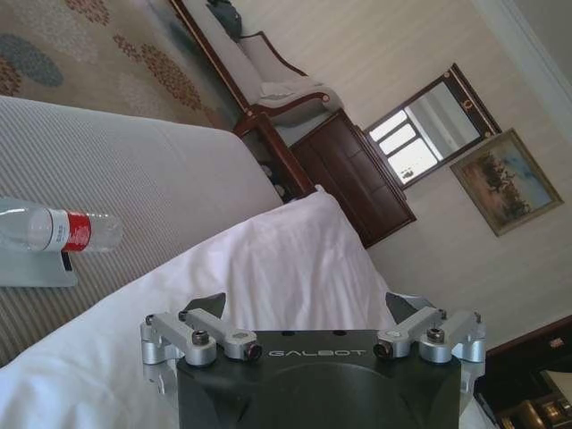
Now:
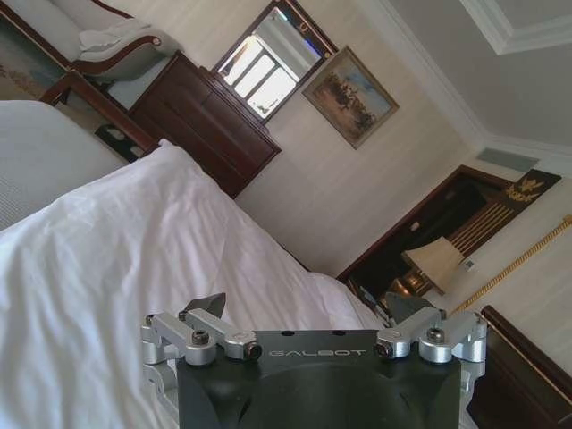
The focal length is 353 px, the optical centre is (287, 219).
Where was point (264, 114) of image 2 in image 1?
[404, 180]
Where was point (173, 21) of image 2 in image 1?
[341, 82]
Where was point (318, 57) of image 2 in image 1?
[477, 135]
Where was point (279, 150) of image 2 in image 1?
[414, 218]
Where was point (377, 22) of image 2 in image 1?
[554, 109]
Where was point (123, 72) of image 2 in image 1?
[288, 120]
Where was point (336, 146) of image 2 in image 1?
[475, 228]
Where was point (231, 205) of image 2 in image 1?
[370, 263]
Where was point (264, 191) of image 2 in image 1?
[385, 256]
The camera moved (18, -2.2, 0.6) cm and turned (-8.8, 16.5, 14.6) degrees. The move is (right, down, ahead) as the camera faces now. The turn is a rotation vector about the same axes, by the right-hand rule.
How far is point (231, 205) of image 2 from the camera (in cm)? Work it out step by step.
Match in image 1: (370, 263)
Lens distortion: small
With the camera's turn undone = (370, 263) rotated by (8.8, -16.5, -14.6) degrees = (269, 199)
Parallax in x = 269 − 231 = 38 px
Pixels from centre = 269 − 287 = -18 px
Depth = (focal length × move right − pixels from centre × move ahead) / parallax = (353 × 18 − (-18) × 0.6) / 38 = (6354 − (-10.8)) / 38 = 6364.8 / 38 = 167.5 cm
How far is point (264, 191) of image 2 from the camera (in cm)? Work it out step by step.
Match in image 1: (385, 256)
Lens distortion: small
With the camera's turn undone = (385, 256) rotated by (8.8, -16.5, -14.6) degrees = (281, 189)
Parallax in x = 281 − 264 = 17 px
Pixels from centre = 281 − 287 = -6 px
Depth = (focal length × move right − pixels from centre × move ahead) / parallax = (353 × 18 − (-6) × 0.6) / 17 = (6354 − (-3.6)) / 17 = 6357.6 / 17 = 374.0 cm
